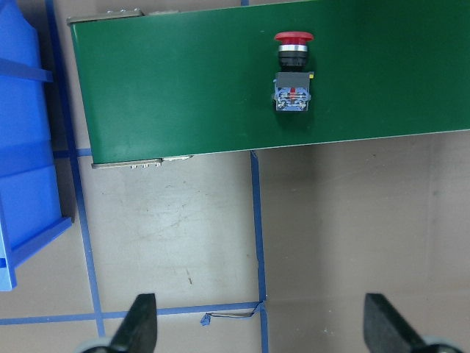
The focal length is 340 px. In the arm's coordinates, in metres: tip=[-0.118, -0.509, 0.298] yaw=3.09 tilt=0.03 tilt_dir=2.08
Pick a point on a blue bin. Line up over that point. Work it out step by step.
Blue bin: pixel (31, 220)
Where the gripper would land: (243, 188)
Gap right in the image ≈ -0.246 m
Gap up in the image ≈ -0.019 m
Image right, in the arm's axes = (cos(yaw), sin(yaw)) = (cos(3.09), sin(3.09)) = (-0.999, 0.052)
Image up, in the arm's axes = (-sin(yaw), cos(yaw)) = (-0.052, -0.999)
Move = gap right × image right + gap up × image up = -0.246 × (-0.999, 0.052) + (-0.019) × (-0.052, -0.999) = (0.247, 0.006) m
Goal = tip + move = (-0.118, -0.509) + (0.247, 0.006) = (0.129, -0.503) m
Distance to move = √(0.247² + 0.006²) = 0.247 m
Lined up before the move (within 0.02 m)? 0.247 ≥ 0.02, so no
